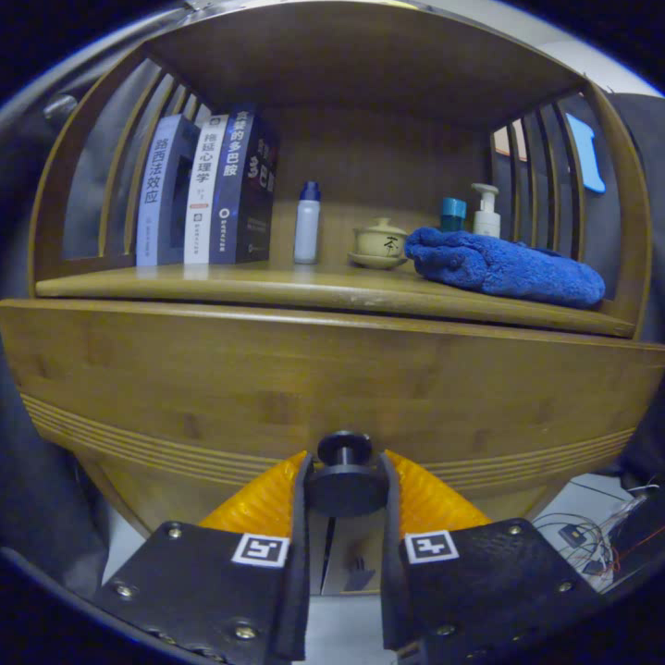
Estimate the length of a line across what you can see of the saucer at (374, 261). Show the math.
Physical size ≈ 7.2 cm
Opposite edges: (350, 259), (402, 263)
Size in pixels = sqrt((402 - 350)^2 + (263 - 259)^2) = 52 px
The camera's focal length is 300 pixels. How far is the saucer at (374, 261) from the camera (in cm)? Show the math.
Depth = focal length * physical size / size in pixels = 300 * 7.2 / 52 = 41.5 cm
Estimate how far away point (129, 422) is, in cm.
14.7
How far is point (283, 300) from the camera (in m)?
0.155
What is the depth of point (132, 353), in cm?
13.2
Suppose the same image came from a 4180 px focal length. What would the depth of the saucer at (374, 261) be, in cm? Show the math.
Depth = focal length * physical size / size in pixels = 4180 * 7.2 / 52 = 578.8 cm
